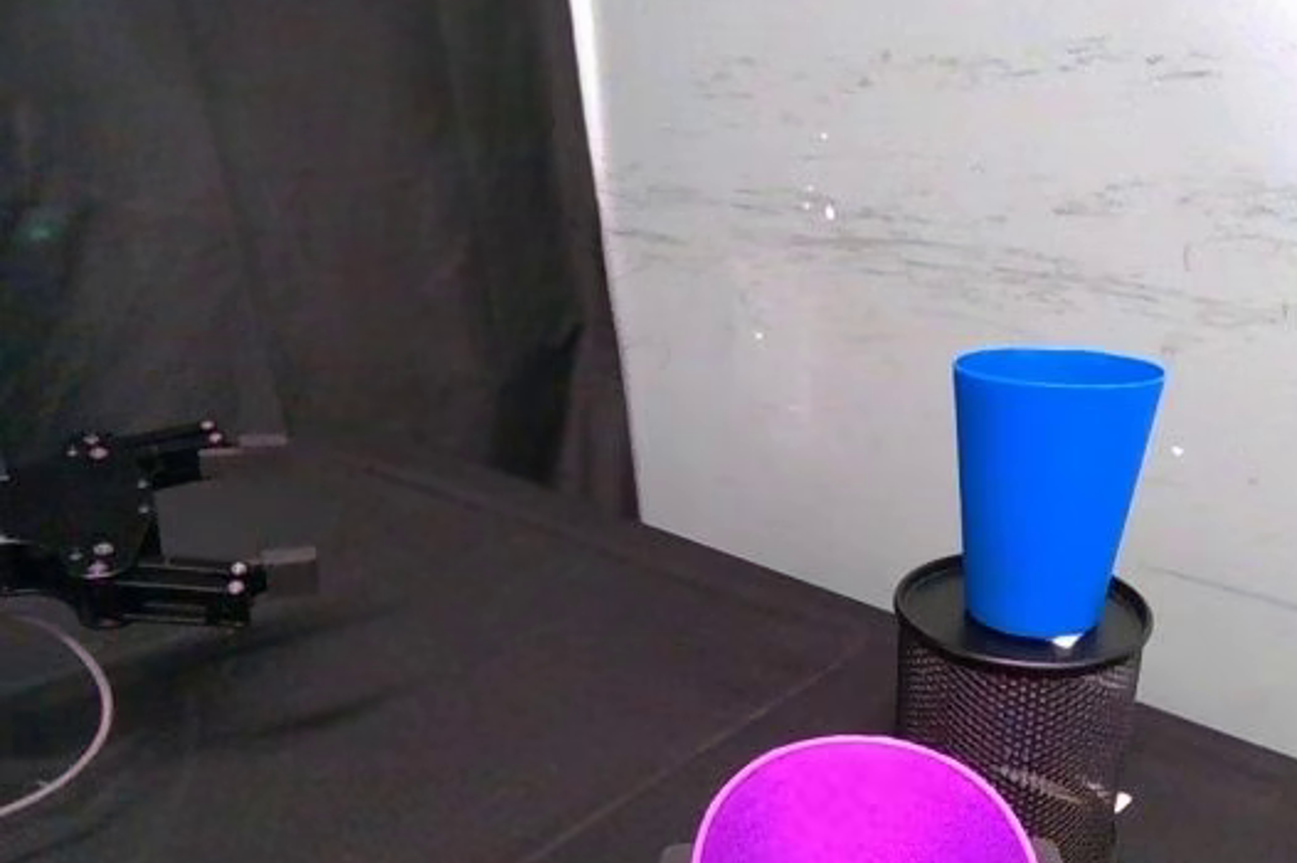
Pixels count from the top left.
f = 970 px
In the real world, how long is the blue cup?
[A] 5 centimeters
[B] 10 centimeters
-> B
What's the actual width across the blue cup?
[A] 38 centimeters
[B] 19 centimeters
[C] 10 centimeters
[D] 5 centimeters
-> D
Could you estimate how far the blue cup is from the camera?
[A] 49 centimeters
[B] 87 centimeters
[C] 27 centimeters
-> C
